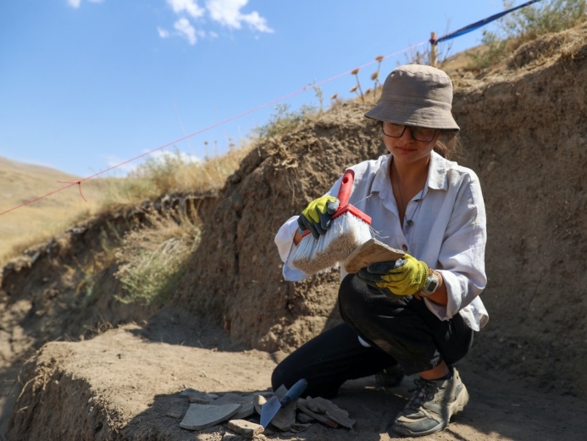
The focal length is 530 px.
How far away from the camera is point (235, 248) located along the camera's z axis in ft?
15.6

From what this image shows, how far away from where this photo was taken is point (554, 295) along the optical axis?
350 centimetres

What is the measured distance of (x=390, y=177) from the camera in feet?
8.73

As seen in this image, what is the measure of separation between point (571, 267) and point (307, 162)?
216 cm

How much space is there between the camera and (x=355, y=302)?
238cm

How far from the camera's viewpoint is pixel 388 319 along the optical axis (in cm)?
233

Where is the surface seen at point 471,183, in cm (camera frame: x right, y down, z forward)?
(82, -17, 240)

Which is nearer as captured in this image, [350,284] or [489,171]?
[350,284]

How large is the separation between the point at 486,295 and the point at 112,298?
5310 millimetres

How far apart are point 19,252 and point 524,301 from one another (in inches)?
337

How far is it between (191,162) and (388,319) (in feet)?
21.5

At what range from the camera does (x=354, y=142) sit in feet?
15.0

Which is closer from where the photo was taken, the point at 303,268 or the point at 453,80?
the point at 303,268

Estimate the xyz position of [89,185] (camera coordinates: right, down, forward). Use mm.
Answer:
(-11554, -1992, 30068)

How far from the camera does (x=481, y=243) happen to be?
2.29 m

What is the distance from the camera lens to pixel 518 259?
3769 mm

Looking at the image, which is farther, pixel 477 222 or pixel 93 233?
pixel 93 233

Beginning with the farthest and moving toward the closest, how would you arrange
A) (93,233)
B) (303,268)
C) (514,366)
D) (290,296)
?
(93,233) → (290,296) → (514,366) → (303,268)

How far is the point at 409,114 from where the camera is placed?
2273 millimetres

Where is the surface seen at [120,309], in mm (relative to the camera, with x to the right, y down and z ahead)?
(-2238, 1147, 6871)

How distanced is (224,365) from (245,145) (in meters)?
3.74

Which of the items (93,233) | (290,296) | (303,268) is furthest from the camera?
(93,233)

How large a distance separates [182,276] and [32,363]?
5.59 ft
